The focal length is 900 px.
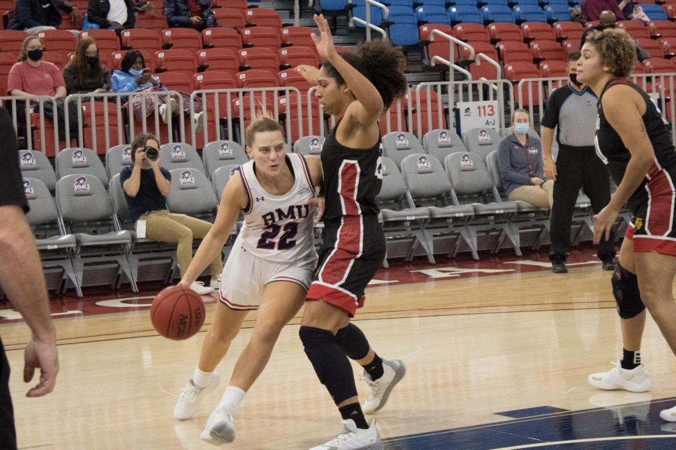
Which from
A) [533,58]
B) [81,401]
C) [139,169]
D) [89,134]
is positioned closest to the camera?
[81,401]

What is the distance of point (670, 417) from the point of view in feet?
12.4

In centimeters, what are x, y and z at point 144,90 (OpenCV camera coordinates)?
(-204, -142, 952)

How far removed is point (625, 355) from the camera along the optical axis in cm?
437

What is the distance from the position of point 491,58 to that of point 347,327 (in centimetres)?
1023

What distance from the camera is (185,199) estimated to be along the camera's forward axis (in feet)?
28.7

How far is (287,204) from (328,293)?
509mm

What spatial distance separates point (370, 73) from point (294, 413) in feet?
5.38

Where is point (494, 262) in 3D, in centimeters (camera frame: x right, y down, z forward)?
(164, 39, 944)

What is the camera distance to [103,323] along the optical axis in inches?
270

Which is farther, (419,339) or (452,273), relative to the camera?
(452,273)

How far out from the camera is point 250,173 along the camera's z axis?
392 cm

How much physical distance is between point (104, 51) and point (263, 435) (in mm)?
8552

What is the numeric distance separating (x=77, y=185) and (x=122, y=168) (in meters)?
0.48

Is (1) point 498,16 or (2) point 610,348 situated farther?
(1) point 498,16

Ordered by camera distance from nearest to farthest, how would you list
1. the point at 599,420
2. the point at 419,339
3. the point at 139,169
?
1. the point at 599,420
2. the point at 419,339
3. the point at 139,169

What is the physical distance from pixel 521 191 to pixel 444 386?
212 inches

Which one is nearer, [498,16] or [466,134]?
[466,134]

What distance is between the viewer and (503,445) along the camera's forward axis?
3.49 m

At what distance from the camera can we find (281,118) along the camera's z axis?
34.3ft

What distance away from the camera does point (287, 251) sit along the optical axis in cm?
395

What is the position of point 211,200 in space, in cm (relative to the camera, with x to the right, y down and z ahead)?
(-123, -24, 877)

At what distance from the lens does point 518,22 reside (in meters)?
15.7
